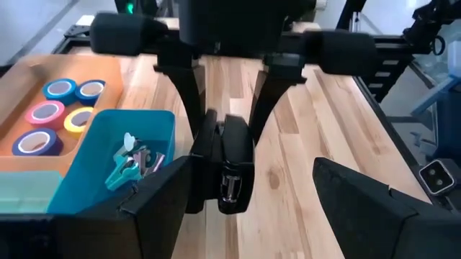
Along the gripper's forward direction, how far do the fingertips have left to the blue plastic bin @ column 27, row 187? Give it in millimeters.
186
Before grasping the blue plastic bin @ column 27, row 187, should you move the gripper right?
No
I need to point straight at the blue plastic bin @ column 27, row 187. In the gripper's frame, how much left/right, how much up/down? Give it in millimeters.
left by 304, then down by 133
